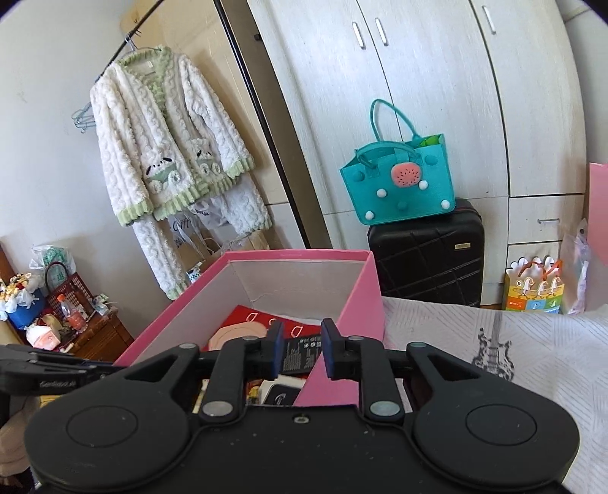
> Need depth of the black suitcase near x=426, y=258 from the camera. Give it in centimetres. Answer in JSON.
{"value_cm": 77.8}
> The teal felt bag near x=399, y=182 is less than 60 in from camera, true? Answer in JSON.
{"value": true}
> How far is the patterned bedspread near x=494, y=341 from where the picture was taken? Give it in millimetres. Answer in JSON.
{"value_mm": 250}
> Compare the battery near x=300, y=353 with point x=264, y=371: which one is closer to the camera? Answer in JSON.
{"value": "point x=264, y=371"}
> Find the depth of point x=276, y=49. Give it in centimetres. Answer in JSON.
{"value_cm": 76.9}
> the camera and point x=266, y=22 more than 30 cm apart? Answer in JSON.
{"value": true}
